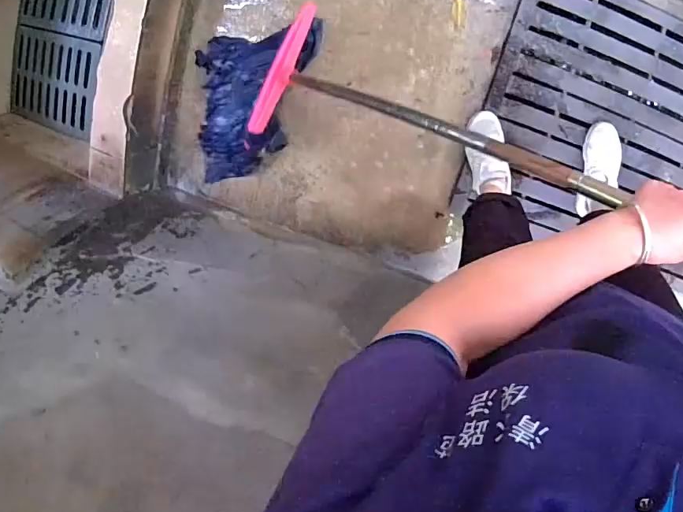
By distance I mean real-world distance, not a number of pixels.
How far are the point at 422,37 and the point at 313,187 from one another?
505mm

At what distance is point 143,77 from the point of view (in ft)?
3.805

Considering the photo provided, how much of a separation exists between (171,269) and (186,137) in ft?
1.543

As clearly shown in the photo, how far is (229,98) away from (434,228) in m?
0.677

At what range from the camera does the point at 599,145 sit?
1015mm

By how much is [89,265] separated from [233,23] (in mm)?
739

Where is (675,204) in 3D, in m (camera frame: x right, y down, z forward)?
(0.322, -0.047, 0.390)

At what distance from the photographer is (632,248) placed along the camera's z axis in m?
0.388

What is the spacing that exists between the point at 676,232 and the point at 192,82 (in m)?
1.277

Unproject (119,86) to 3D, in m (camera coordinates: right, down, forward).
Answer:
(-0.590, -0.418, 1.112)

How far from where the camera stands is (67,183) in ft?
4.216

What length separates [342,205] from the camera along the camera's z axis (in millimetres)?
1350

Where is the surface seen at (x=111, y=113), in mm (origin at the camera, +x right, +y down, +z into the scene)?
(-627, -360, 1153)

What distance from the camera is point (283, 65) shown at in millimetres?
1043

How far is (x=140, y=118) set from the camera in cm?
123.5

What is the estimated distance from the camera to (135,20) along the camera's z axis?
103.9cm

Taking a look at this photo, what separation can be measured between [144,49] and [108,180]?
37.5cm

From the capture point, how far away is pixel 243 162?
1.361m
